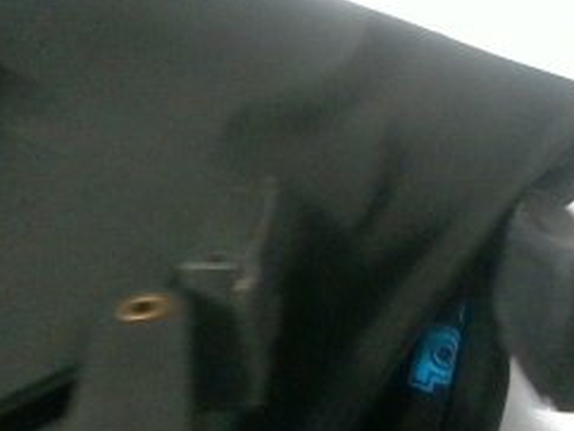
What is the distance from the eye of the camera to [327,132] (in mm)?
121

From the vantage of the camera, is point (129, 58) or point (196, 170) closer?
point (196, 170)

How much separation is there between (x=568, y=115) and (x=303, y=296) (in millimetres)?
66

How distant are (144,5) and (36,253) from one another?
0.08 m

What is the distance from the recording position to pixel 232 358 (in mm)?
75

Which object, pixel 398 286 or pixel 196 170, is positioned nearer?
pixel 398 286

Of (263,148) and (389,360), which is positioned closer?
(389,360)

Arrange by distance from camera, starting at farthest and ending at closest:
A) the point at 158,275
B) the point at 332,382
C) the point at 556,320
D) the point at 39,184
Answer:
the point at 39,184, the point at 158,275, the point at 332,382, the point at 556,320

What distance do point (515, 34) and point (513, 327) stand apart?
0.358 ft

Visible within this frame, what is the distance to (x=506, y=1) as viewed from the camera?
15.9 centimetres

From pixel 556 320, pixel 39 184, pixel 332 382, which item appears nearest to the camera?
pixel 556 320

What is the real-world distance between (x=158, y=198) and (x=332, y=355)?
0.06 m

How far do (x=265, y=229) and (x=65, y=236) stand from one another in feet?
0.21

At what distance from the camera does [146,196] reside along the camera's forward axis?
0.418ft

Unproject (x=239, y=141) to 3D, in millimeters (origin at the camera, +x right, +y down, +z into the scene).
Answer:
(-11, -18, 128)

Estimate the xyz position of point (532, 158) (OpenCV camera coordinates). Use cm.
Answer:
(5.0, -1.2, 10.1)

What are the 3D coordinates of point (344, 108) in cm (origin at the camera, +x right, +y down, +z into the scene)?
(1.4, -2.6, 12.3)

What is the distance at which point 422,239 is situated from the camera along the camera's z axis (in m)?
0.10

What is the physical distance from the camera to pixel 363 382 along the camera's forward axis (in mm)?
90

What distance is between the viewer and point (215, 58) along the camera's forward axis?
0.464 ft

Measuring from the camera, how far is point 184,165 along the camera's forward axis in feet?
0.42

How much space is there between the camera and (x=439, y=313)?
91 millimetres
